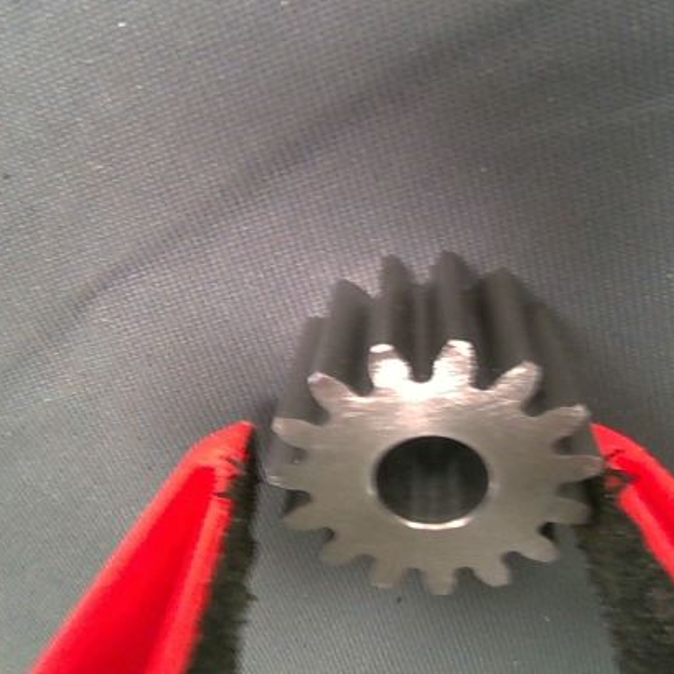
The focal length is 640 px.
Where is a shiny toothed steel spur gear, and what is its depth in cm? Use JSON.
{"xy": [376, 430], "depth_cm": 7.4}
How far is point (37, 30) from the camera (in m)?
0.081
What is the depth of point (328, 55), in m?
0.080
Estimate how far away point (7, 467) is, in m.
0.117
